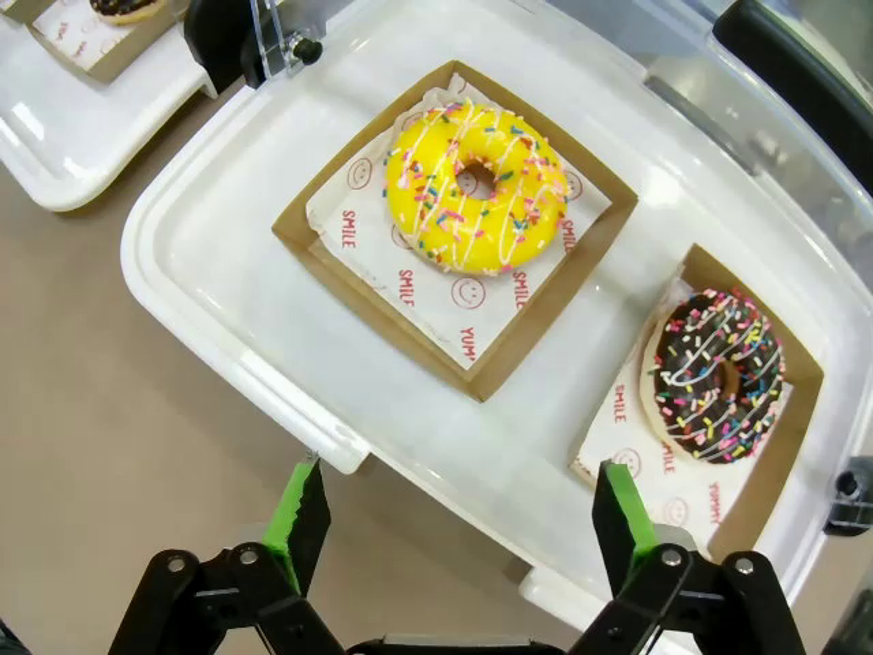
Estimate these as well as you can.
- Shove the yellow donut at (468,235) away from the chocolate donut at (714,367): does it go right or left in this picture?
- Left.
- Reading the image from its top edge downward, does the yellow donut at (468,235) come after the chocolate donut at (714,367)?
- No.
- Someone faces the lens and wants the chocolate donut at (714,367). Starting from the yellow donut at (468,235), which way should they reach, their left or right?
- Left.
